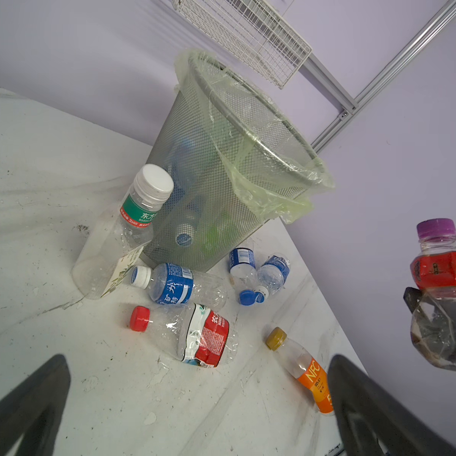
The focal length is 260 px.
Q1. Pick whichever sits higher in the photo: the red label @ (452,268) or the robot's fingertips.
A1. In the photo, the red label @ (452,268) appears higher than the robot's fingertips.

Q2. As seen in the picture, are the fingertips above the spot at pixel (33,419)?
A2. Yes.

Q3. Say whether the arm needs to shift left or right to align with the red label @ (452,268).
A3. Confirmed: right.

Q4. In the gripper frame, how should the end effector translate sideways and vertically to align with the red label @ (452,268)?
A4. Move 25.5 centimetres right and 6.4 centimetres down.

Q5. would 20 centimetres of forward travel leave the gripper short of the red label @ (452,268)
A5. no

